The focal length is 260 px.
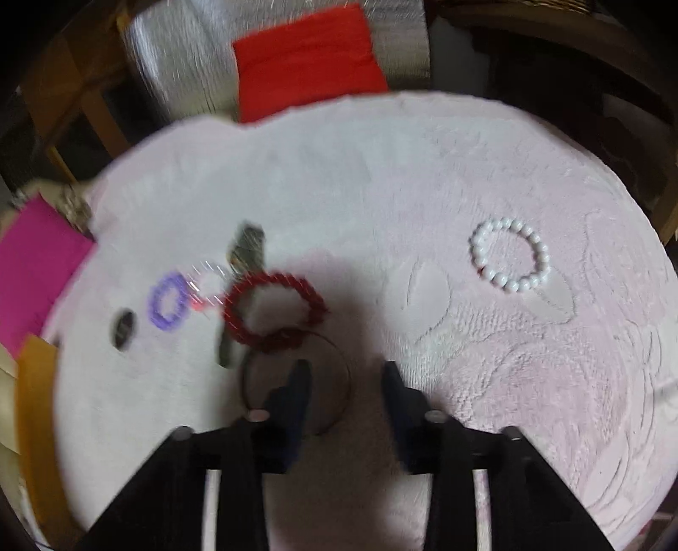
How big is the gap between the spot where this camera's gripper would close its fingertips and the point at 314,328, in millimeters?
36

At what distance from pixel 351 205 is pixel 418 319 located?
11.2 centimetres

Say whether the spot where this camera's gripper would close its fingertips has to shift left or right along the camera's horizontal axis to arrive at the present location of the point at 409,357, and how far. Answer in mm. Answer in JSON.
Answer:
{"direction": "right", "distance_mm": 35}

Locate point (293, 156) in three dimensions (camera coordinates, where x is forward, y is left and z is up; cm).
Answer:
(28.2, 6.1, 17.3)

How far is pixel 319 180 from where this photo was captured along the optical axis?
0.772 feet

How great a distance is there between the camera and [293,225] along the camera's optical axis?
20.5 cm

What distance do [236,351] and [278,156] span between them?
0.843 feet

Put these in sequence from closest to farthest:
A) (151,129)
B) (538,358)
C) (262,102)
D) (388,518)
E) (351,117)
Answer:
(388,518), (538,358), (351,117), (262,102), (151,129)

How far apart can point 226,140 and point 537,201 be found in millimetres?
522

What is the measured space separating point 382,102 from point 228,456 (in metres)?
0.500

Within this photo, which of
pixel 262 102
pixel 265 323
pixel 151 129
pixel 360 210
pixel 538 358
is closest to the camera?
pixel 538 358

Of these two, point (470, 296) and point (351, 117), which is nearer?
point (470, 296)

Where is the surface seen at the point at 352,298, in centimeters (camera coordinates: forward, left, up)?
(16.0, -0.6, 0.0)

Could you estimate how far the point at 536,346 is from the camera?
123 millimetres

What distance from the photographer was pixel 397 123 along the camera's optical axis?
0.290m

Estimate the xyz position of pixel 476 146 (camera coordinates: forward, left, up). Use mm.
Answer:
(233, -153, 174)

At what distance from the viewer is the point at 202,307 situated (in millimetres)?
183

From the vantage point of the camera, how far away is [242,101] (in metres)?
0.515

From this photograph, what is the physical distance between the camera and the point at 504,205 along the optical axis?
0.589ft

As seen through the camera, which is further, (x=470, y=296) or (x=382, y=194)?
(x=382, y=194)

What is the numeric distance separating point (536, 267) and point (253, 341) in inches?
8.00

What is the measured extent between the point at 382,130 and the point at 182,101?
894 millimetres

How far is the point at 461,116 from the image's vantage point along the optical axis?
286 mm

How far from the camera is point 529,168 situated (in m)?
0.202

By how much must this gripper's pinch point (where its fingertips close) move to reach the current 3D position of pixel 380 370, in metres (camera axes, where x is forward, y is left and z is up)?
(0.005, -0.019, -0.002)

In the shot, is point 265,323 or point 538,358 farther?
point 265,323

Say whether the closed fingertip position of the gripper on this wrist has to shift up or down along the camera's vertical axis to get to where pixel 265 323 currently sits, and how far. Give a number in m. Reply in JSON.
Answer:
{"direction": "up", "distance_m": 0.020}
